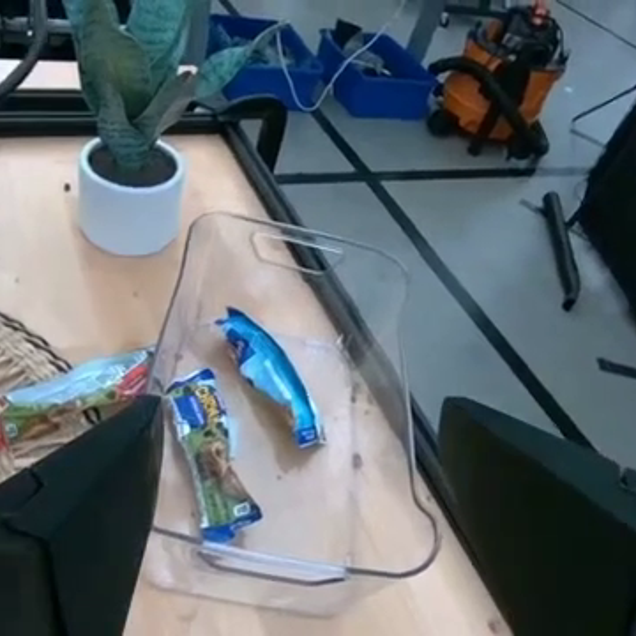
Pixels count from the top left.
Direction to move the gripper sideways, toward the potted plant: left.
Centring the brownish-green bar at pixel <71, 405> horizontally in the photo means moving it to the right.
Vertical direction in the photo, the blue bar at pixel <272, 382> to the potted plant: up.
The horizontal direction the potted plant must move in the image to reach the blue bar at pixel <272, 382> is right.
